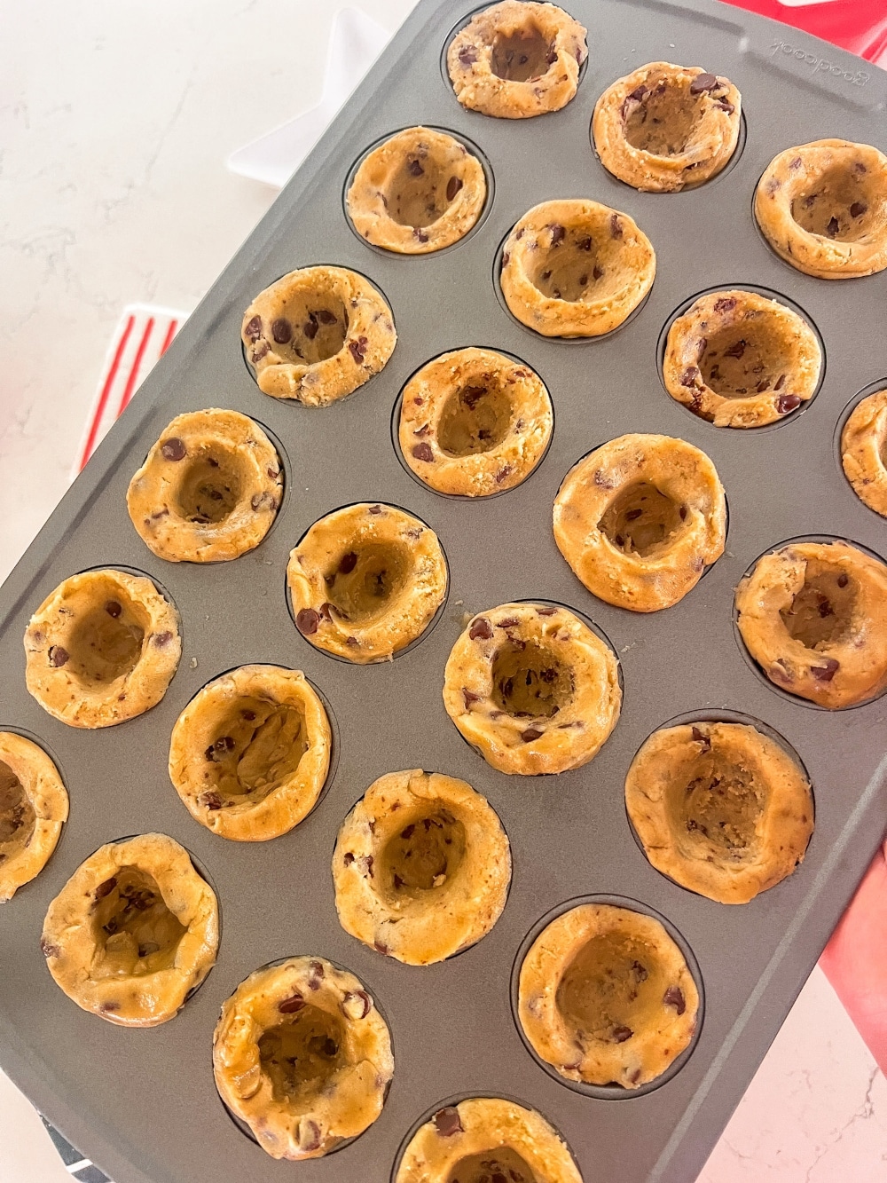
What is the depth value of the baked cookie dough cup near column 303, row 1057 (mm)? Answer: approx. 245 mm
In the real world, how wide is the baked cookie dough cup near column 303, row 1057 (mm)? Answer: approx. 47 mm
